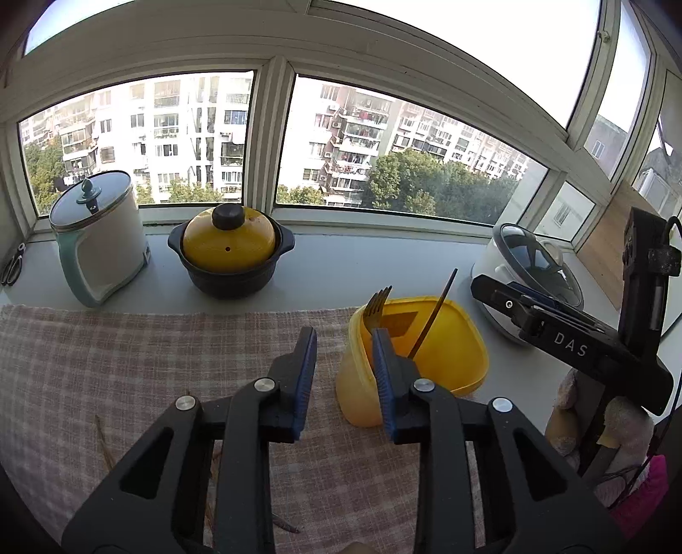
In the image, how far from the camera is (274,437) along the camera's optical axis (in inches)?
2.50

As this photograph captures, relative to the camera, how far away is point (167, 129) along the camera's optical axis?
356 mm

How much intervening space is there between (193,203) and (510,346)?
28.55 inches

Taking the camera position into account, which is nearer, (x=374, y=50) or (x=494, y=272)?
(x=374, y=50)

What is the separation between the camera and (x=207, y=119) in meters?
0.373

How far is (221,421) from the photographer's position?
6.2 cm

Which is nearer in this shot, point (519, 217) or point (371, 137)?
point (371, 137)

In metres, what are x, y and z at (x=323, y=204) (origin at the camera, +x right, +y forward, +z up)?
(-0.042, 0.579, 0.146)

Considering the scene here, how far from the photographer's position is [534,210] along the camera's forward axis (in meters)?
0.725

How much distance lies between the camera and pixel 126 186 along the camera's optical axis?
286 mm

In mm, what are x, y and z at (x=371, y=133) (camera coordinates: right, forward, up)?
(60, 479, 274)

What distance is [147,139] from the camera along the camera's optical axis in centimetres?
35.2

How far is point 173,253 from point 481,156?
742 mm

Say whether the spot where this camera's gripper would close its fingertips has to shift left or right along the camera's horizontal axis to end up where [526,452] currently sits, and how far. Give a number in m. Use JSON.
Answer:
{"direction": "right", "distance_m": 0.052}

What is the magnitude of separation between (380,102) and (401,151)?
12.8cm

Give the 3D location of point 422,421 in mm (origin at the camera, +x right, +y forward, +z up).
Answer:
(24, 66, -45)

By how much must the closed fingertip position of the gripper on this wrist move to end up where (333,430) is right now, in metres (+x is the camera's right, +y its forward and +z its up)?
(-0.010, 0.147, -0.162)

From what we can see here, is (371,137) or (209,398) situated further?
(371,137)

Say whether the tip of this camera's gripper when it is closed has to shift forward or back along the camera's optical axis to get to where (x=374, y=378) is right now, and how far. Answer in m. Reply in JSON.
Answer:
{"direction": "forward", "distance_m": 0.067}

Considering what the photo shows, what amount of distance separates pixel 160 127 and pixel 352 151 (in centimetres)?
39.1

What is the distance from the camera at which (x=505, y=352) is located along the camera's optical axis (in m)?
0.430

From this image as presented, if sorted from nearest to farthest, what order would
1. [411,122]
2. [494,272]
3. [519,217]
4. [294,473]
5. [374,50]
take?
[294,473]
[374,50]
[494,272]
[411,122]
[519,217]

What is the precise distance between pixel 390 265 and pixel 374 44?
0.419 meters

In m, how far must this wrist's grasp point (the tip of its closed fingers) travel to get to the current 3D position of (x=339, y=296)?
0.311

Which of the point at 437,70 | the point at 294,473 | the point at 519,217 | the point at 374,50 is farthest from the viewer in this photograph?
the point at 519,217

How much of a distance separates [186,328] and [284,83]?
40.3 centimetres

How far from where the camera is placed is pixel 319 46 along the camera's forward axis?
28.5cm
